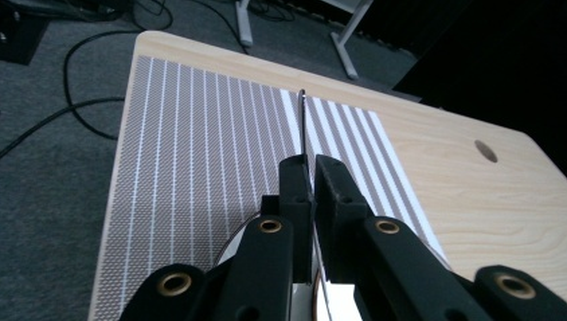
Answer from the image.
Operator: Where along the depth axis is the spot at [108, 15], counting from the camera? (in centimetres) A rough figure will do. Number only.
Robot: 123
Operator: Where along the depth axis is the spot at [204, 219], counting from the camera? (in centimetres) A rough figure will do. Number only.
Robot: 21
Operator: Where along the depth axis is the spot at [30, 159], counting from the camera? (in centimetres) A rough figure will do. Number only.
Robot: 79
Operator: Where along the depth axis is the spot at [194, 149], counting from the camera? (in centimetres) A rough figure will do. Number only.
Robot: 24
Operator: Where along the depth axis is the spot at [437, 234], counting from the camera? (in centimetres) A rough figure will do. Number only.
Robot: 31
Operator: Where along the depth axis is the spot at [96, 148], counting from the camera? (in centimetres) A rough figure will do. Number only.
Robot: 89
